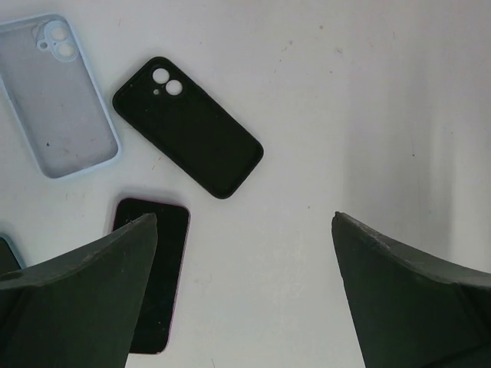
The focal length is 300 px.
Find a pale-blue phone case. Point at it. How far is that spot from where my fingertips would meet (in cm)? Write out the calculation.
Where the fingertips would meet: at (242, 217), depth ≈ 14.9 cm
Pale-blue phone case: at (57, 95), depth ≈ 27.9 cm
Forward = object depth − fingertip depth = 27.9 − 14.9 = 13.0 cm
Right of the fingertips ≈ -17.6 cm
Down from the fingertips ≈ -9.9 cm
Straight-line distance = √(forward² + right² + down²) = √(13.0² + (-17.6)² + (-9.9)²) = 24.0 cm
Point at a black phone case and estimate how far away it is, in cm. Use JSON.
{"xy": [188, 126], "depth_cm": 30.6}
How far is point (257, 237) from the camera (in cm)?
32.2
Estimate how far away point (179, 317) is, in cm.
29.6
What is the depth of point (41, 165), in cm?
27.1
